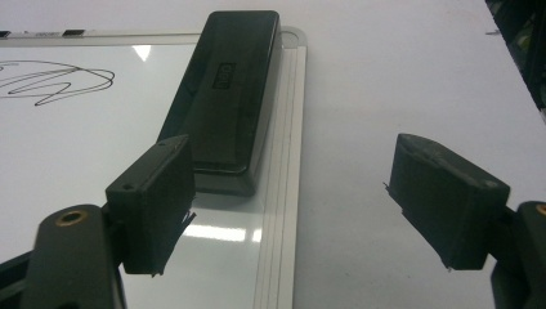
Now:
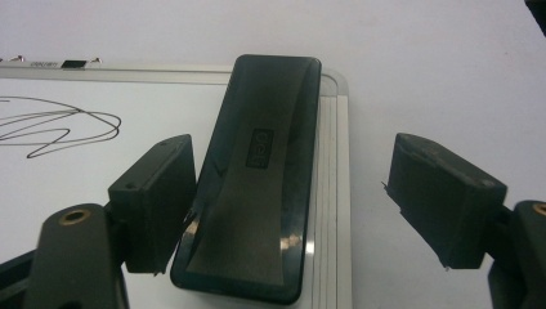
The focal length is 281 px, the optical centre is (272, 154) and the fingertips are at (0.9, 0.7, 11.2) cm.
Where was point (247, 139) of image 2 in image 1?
[215, 70]
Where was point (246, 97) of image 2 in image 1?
[215, 42]
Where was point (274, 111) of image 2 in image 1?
[238, 51]
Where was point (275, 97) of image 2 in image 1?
[239, 40]
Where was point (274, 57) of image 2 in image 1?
[240, 12]
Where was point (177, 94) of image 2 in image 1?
[161, 53]
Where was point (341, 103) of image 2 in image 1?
[300, 52]
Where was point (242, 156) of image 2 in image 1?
[210, 81]
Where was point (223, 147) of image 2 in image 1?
[194, 76]
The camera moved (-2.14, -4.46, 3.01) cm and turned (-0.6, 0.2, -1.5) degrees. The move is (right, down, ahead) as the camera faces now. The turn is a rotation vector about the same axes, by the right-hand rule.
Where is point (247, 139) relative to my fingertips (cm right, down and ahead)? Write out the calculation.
Same point in image 1: (215, 70)
Lens distortion: small
Corrected for the turn = (215, 70) rotated by (0.6, -0.2, 1.5) degrees = (216, 65)
Disparity in y = 65 − 139 = -74 px
Pixels from centre = 65 − 154 = -89 px
Depth = (focal length × move down − pixels from centre × move ahead) / disparity = (281 × (-4.46) − (-89) × 3.01) / (-74) = (-1253.26 − (-267.89)) / (-74) = -985.37 / (-74) = 13.3 cm
Right of the camera = (x − centre x) × depth / focal length = (247 − 272) × 13.3 / 281 = -1.2 cm
Down from the camera = (y − centre y) × depth / focal length = (139 − 154) × 13.3 / 281 = -0.7 cm
Offset = (right, down, depth) − fingertips = (-1.2, -0.7, 13.3) − (0.9, 0.7, 11.2) = (-2.1, -1.4, 2.1) cm
Would the fingertips close on that exact spot? no
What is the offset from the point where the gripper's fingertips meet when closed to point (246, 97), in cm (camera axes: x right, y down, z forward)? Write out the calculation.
Same point in image 1: (215, 42)
Lens distortion: small
Corrected for the turn = (215, 42) rotated by (0.6, -0.2, 1.5) degrees = (217, 37)
Disparity in y = 37 − 97 = -60 px
Pixels from centre = 37 − 154 = -117 px
Depth = (focal length × move down − pixels from centre × move ahead) / disparity = (281 × (-4.46) − (-117) × 3.01) / (-60) = (-1253.26 − (-352.17)) / (-60) = -901.09 / (-60) = 15.0 cm
Right of the camera = (x − centre x) × depth / focal length = (246 − 272) × 15.0 / 281 = -1.4 cm
Down from the camera = (y − centre y) × depth / focal length = (97 − 154) × 15.0 / 281 = -3.0 cm
Offset = (right, down, depth) − fingertips = (-1.4, -3.0, 15.0) − (0.9, 0.7, 11.2) = (-2.3, -3.7, 3.8) cm
Would the fingertips close on that exact spot? no
